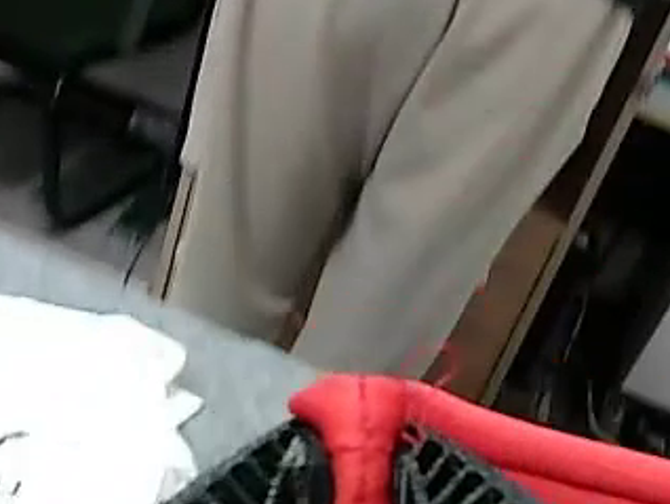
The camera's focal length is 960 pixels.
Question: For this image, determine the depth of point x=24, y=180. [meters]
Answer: Looks like 2.030 m.

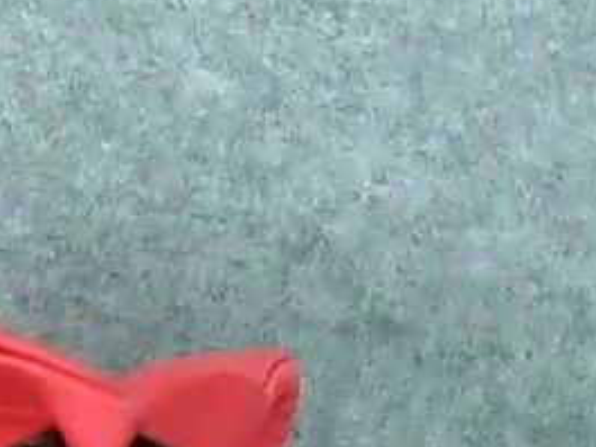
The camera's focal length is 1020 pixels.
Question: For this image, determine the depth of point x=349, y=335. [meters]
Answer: Looks like 0.287 m.

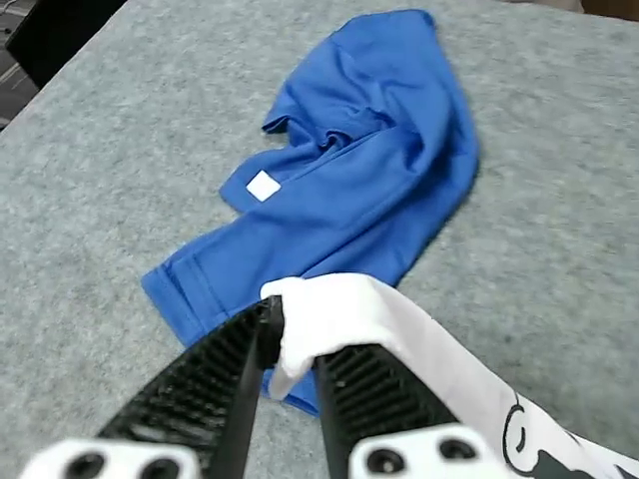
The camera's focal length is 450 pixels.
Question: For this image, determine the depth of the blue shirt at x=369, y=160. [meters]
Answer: Looks like 0.282 m.

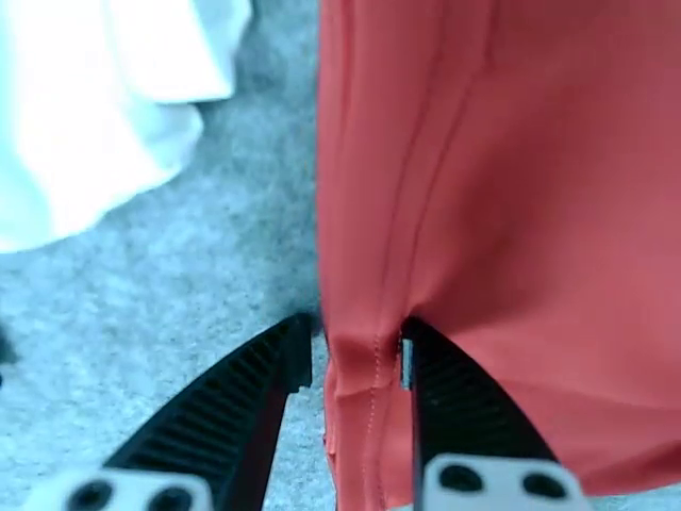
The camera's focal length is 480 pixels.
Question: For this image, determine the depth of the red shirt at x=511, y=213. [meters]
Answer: Looks like 0.099 m.

